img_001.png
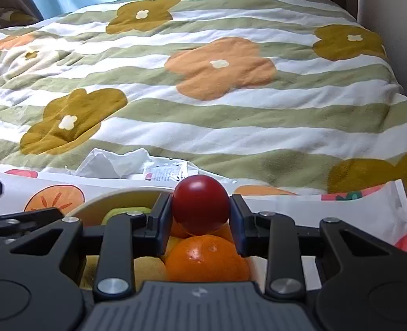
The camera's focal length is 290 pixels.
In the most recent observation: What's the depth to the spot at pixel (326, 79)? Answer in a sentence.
The spot at pixel (326, 79) is at a depth of 65.6 cm.
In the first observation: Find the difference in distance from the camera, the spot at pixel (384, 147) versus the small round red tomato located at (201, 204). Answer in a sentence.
The difference in camera distance, the spot at pixel (384, 147) minus the small round red tomato located at (201, 204), is 37.1 cm.
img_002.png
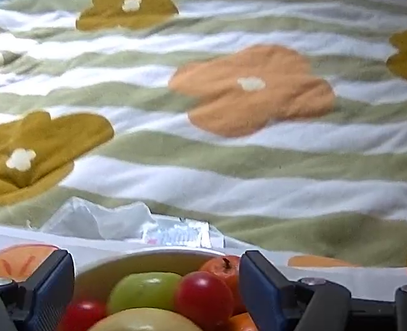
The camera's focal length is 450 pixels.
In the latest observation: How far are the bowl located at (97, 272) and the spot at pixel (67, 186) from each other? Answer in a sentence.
The straight-line distance between the bowl located at (97, 272) and the spot at pixel (67, 186) is 37.3 cm.
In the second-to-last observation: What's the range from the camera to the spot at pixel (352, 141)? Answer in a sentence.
From the look of it, the spot at pixel (352, 141) is 53.3 cm from the camera.
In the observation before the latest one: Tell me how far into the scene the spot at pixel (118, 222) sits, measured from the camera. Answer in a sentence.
The distance from the camera to the spot at pixel (118, 222) comes out to 9.5 cm.
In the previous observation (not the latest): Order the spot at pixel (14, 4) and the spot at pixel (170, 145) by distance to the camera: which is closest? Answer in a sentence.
Checking the spot at pixel (14, 4) against the spot at pixel (170, 145), the one with less depth is the spot at pixel (170, 145).
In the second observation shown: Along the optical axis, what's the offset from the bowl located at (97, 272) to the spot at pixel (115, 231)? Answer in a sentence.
Seen from the camera, the spot at pixel (115, 231) lies further off than the bowl located at (97, 272) by about 24.5 cm.
